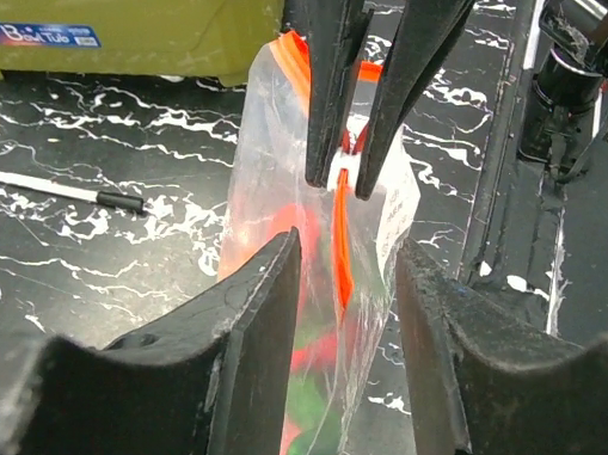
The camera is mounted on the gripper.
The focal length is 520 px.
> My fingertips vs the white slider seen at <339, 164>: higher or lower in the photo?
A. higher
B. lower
B
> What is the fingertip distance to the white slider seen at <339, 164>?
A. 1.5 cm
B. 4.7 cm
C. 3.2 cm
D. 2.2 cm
C
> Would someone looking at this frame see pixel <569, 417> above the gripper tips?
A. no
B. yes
A
